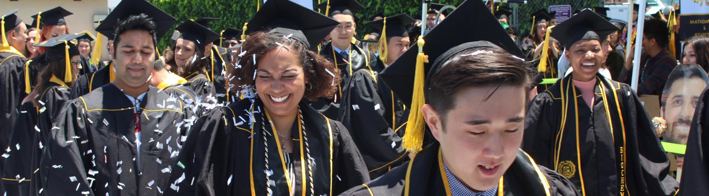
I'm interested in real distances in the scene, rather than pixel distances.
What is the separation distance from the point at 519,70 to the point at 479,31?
11.7 inches

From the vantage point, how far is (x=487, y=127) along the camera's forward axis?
5.91 feet

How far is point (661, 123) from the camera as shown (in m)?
5.07

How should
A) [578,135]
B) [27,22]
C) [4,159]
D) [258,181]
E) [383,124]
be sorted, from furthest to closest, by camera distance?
[27,22] → [4,159] → [383,124] → [578,135] → [258,181]

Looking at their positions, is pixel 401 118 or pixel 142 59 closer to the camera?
pixel 142 59

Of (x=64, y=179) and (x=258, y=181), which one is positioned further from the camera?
(x=64, y=179)

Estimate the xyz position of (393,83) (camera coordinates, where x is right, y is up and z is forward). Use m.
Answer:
(0.15, 0.05, 2.28)

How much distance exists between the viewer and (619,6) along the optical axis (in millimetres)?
9906

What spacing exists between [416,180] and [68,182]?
2.18 meters

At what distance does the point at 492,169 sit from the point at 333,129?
1.30 metres

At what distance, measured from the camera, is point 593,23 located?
14.5ft

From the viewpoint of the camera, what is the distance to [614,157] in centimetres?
401

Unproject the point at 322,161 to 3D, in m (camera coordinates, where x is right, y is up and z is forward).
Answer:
(-0.15, -0.30, 2.95)

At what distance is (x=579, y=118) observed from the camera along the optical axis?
4.15m

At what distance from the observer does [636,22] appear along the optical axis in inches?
340

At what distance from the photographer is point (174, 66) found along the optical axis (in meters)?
7.48

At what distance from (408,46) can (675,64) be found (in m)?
2.82

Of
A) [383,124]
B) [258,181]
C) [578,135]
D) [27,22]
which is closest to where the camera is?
[258,181]

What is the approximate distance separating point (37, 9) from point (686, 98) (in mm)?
24726

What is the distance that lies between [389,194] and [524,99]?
0.51 metres

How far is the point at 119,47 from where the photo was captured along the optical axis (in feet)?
12.3

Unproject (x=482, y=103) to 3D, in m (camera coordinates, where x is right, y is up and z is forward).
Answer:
(0.38, -0.02, 1.82)

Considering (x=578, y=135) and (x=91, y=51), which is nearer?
(x=578, y=135)
